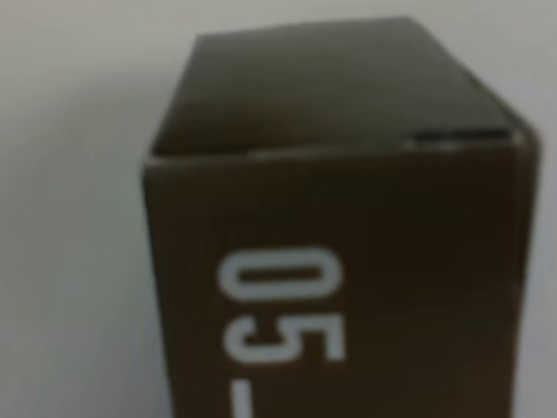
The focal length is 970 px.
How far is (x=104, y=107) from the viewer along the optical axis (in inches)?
7.21

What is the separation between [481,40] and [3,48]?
0.088 metres

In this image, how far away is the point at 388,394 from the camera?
0.275 feet

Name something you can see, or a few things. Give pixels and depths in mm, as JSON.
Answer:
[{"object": "carton", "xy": [340, 331], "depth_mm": 81}]

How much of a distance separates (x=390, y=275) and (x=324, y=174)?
1.0 cm

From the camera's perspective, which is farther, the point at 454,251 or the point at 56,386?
the point at 56,386

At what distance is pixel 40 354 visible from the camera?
19.1 cm

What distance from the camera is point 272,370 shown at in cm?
8.2

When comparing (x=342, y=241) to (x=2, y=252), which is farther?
(x=2, y=252)

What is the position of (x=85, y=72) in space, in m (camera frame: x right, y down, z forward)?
(-0.036, -0.025, 0.183)

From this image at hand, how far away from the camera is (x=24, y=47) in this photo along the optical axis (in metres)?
0.183

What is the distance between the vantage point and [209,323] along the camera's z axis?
0.264ft

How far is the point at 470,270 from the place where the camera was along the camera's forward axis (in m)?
0.079

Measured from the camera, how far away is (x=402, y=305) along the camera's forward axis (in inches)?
3.16

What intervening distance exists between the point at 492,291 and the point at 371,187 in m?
0.014

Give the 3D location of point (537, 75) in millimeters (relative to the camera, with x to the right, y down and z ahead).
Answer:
(46, -23, 172)
